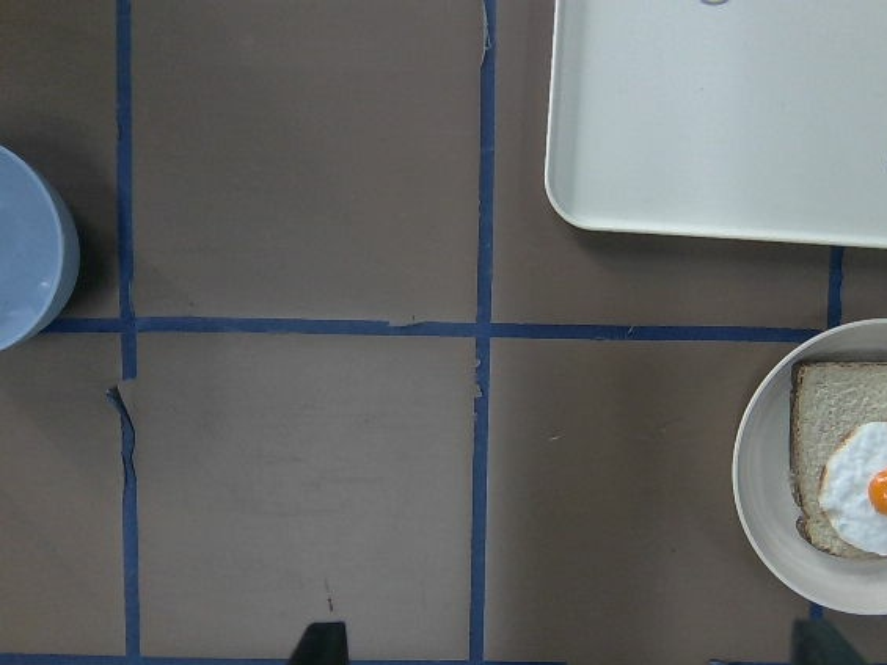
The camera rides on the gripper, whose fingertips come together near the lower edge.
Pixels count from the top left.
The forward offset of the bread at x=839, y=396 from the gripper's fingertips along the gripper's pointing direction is 32.5 centimetres.
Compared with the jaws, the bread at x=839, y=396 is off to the right.
